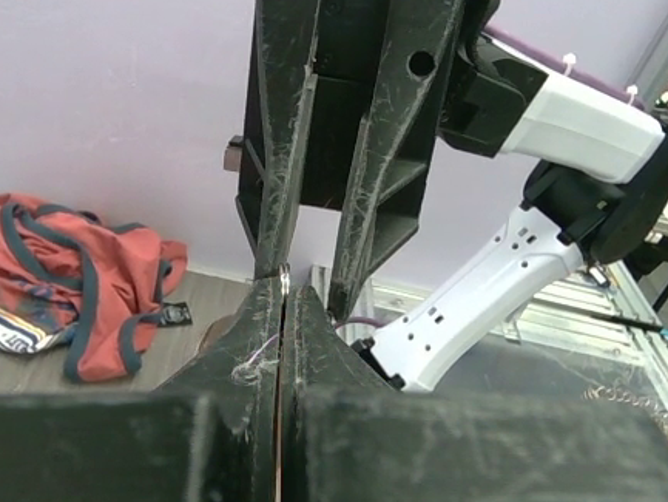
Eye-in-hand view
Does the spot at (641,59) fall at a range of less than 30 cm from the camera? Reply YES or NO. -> NO
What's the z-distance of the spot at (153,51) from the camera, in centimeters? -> 69 cm
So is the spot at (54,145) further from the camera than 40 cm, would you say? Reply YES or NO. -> YES
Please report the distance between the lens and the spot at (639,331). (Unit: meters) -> 1.00 m
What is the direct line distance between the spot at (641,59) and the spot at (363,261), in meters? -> 0.67 m
